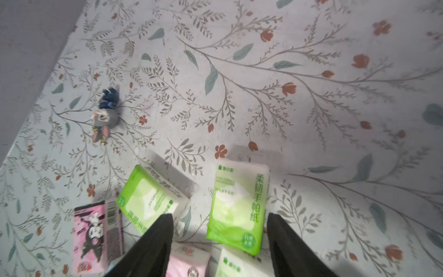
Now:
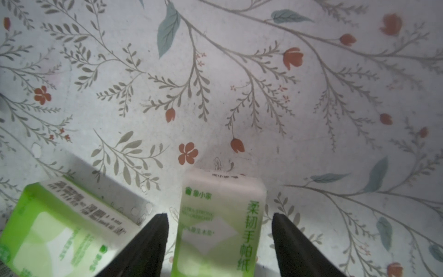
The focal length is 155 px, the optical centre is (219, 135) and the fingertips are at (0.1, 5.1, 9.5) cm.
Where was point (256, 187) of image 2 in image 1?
[262, 166]
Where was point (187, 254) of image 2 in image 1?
[219, 206]
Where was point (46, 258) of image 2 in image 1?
[142, 205]
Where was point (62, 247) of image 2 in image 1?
[150, 199]
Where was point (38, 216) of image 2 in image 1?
[140, 180]
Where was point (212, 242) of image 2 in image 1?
[234, 200]
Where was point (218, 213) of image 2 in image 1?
[237, 180]
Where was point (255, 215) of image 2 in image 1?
[261, 183]
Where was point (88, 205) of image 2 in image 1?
[162, 180]
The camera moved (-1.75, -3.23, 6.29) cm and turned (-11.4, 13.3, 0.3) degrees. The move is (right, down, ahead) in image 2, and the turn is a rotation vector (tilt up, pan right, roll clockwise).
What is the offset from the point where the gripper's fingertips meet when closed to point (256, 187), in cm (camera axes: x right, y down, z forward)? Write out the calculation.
In image 1: (262, 166)
Lens distortion: small
With the camera's turn undone = (262, 166) rotated by (11.4, -13.3, -0.3) degrees = (224, 134)
Parallax in y = 134 − 187 = -53 px
Pixels from centre = 134 − 135 = -1 px
Depth = (focal length × move down − pixels from centre × move ahead) ÷ parallax = (155 × (-3.23) − (-1) × 6.29) ÷ (-53) = (-500.65 − (-6.29)) ÷ (-53) = -494.36 ÷ (-53) = 9.3 cm
Right of the camera ≈ 2.3 cm
Down from the camera ≈ 2.9 cm
From the fingertips = (right, down, depth) − fingertips = (2.3, 2.9, 9.3) − (0.1, 5.1, 9.5) = (2.2, -2.2, -0.2) cm
Between the fingers? no
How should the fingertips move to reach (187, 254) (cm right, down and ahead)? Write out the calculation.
In image 1: (219, 206)
Lens distortion: small
With the camera's turn undone = (219, 206) rotated by (11.4, -13.3, -0.3) degrees = (184, 173)
Parallax in y = 173 − 254 = -81 px
Pixels from centre = 173 − 135 = 38 px
Depth = (focal length × move down − pixels from centre × move ahead) ÷ parallax = (155 × (-3.23) − 38 × 6.29) ÷ (-81) = (-500.65 − 239.02) ÷ (-81) = -739.67 ÷ (-81) = 9.1 cm
Right of the camera ≈ -1.9 cm
Down from the camera ≈ 6.5 cm
From the fingertips = (right, down, depth) − fingertips = (-1.9, 6.5, 9.1) − (0.1, 5.1, 9.5) = (-2.0, 1.4, -0.4) cm
Between the fingers? maybe
